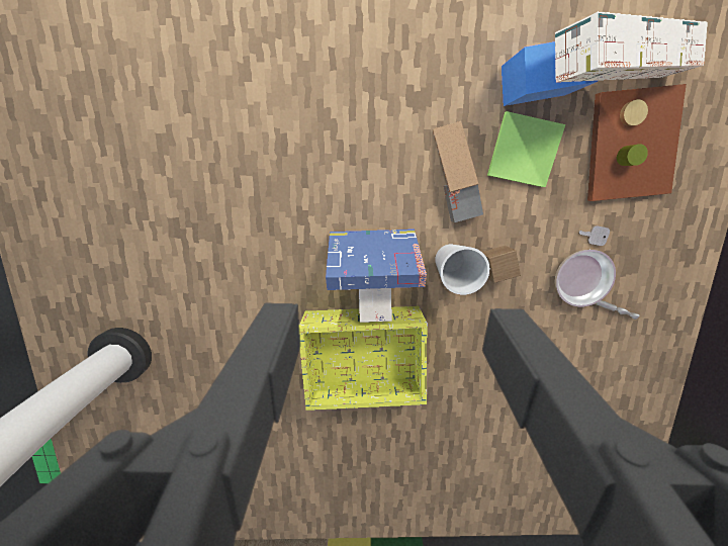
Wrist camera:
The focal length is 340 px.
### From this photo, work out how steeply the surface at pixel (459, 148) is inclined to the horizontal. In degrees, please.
15

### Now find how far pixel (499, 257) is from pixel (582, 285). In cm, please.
16.5

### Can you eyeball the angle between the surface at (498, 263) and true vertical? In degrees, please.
90

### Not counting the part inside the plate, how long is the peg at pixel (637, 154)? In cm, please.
2.0

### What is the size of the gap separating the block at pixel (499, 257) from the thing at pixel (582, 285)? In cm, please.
6.7

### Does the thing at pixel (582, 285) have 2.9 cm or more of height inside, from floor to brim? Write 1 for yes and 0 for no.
0

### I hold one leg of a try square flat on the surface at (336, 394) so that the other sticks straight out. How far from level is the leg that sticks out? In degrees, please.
0

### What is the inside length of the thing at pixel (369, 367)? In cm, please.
16.7

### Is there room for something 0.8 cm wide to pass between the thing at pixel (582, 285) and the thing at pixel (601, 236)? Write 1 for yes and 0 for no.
1

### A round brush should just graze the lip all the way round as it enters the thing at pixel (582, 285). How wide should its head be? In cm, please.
8.5

